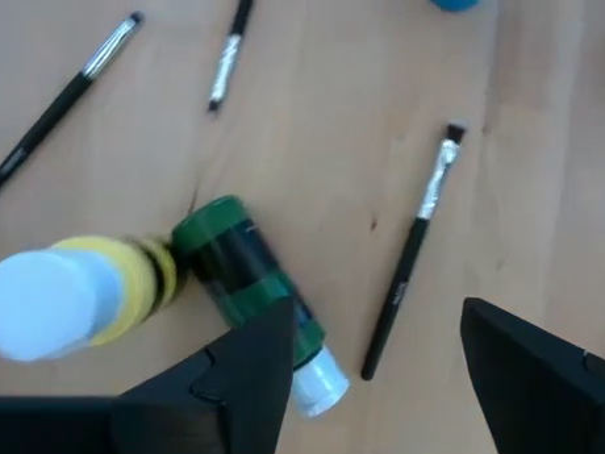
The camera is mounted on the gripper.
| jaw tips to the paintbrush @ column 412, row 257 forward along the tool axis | 97 mm |
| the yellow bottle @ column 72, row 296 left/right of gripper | left |
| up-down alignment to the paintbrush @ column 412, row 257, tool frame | down by 23 mm |
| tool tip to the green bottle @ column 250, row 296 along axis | 59 mm |
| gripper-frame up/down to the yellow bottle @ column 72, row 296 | up by 7 mm |
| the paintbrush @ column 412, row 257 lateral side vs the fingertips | right |
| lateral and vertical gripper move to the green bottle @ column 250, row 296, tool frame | left by 47 mm and down by 25 mm |
